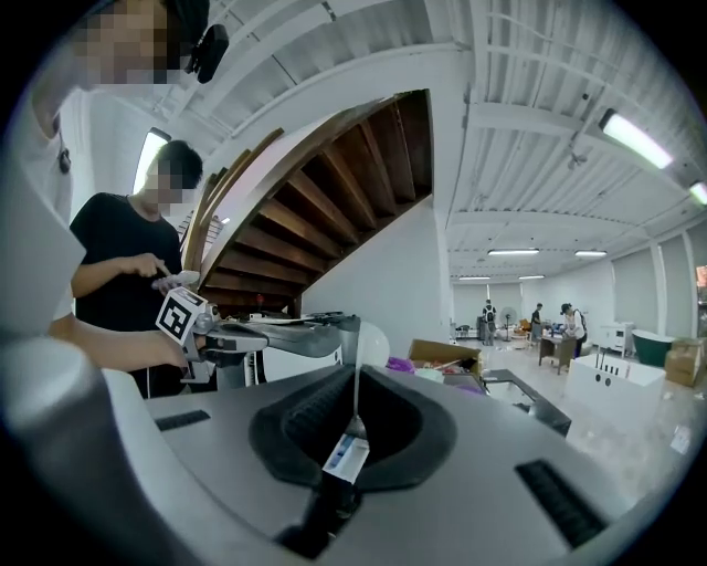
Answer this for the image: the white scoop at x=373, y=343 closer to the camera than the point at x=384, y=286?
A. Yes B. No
A.
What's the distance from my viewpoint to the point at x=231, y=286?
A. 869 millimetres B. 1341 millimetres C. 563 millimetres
B.
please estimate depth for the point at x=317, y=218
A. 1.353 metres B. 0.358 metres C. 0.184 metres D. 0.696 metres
A.
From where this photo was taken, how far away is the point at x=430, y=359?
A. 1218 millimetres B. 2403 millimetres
A.
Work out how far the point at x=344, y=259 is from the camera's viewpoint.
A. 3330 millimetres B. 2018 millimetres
B.
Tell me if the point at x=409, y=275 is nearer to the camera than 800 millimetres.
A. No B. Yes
A.
